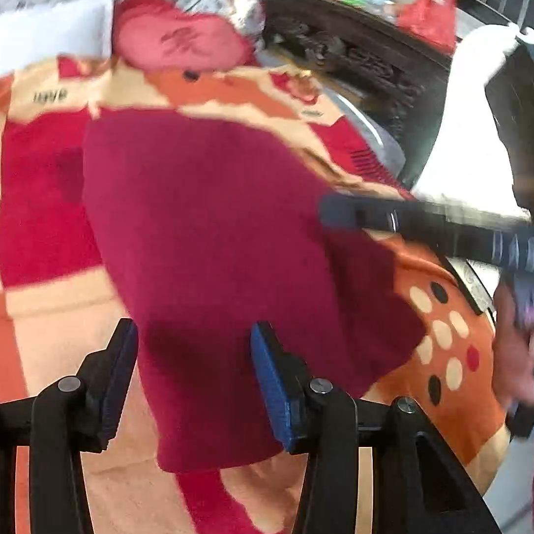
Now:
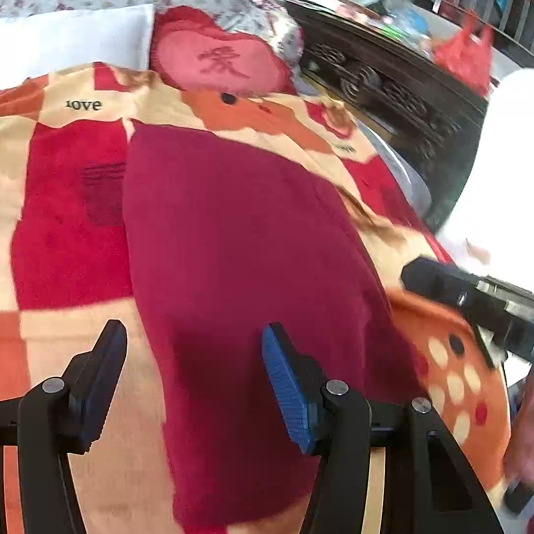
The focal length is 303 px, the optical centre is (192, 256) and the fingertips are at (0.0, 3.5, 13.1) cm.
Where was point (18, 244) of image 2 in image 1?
out of view
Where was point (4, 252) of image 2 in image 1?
out of view
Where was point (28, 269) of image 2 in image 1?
[9, 252]
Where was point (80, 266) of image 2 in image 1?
[59, 243]
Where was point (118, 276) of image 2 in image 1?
[93, 247]
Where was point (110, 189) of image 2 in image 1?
[83, 172]
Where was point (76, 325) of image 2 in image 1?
[59, 297]
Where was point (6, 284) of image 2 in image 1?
out of view
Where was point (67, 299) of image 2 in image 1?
[48, 274]
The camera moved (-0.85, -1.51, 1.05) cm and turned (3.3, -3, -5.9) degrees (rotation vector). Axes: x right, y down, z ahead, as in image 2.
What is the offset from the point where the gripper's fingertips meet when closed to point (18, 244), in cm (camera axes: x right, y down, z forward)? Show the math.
In image 1: out of view, so can't triangulate
Estimated depth ≈ 20.3 cm
Right of the camera ≈ -13.2 cm
Down from the camera ≈ -1.0 cm
From the fingertips = (right, down, depth) - fingertips = (-13.2, -1.0, 20.3) - (0.0, 3.5, 13.1) = (-13.2, -4.5, 7.2) cm
Between the fingers? no
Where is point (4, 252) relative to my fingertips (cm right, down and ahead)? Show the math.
In image 1: out of view, so can't triangulate
Estimated depth ≈ 19.6 cm
Right of the camera ≈ -14.2 cm
Down from the camera ≈ -0.3 cm
From the fingertips = (right, down, depth) - fingertips = (-14.2, -0.3, 19.6) - (0.0, 3.5, 13.1) = (-14.2, -3.8, 6.5) cm
Between the fingers? no
